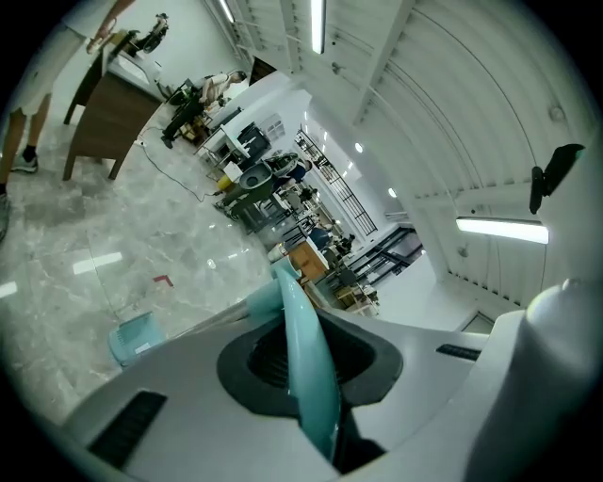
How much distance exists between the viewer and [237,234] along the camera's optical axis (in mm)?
1992

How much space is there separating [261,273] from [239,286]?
556 mm

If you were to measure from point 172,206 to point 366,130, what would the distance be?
3099 mm

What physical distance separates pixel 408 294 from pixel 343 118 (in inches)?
166.11

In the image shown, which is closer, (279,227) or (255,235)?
(255,235)

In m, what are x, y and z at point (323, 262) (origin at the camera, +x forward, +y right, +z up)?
(2.288, 0.349, -0.402)

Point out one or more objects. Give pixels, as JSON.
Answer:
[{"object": "pan", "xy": [132, 337]}, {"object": "teal handle", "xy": [306, 367]}]

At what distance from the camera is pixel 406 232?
576.5cm

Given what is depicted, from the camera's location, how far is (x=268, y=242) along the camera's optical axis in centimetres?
263.5

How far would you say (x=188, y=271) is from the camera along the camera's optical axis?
93.2cm

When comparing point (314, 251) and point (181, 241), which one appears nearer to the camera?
point (181, 241)

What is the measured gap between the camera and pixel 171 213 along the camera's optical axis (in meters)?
1.053

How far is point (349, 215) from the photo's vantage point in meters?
5.229

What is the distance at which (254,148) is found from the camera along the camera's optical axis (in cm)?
264.9

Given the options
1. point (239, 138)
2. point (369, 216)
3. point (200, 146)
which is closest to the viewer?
point (200, 146)

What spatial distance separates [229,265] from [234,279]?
0.161 m

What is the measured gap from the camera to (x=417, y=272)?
3.236 metres

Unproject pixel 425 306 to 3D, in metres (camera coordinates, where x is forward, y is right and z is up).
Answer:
(2.288, 2.612, -1.466)
